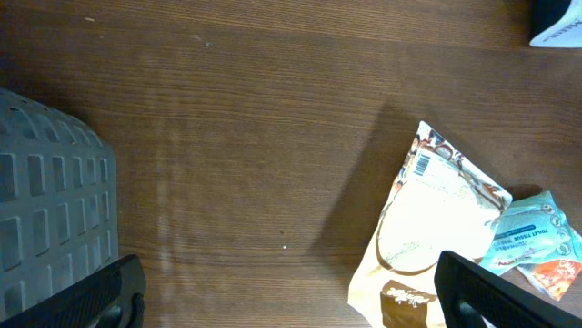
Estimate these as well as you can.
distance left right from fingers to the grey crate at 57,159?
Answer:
17.1 cm left
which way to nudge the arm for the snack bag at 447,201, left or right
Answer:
right
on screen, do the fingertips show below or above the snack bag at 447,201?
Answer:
below
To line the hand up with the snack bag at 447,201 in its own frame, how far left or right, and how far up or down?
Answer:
16.7 cm right, 10.2 cm down
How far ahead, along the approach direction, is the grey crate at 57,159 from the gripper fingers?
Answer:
12.2 cm
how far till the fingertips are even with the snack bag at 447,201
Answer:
19.6 cm
